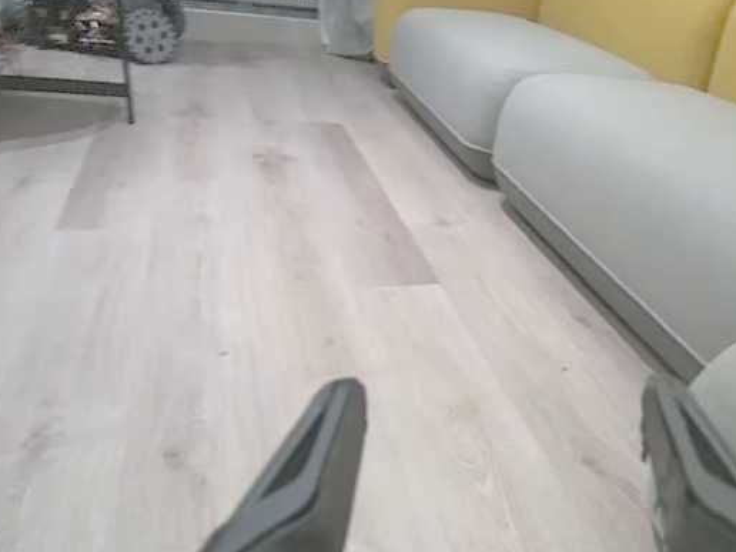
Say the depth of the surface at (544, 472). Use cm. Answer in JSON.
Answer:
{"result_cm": 92.9}
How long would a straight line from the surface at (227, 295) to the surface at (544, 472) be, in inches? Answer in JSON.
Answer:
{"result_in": 26.9}
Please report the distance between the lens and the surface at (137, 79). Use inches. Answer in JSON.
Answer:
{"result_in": 110.5}
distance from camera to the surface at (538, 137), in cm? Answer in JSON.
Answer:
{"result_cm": 157.9}
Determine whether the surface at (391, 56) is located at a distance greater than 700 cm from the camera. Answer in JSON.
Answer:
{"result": false}
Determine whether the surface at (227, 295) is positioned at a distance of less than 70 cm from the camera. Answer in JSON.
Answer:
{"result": false}
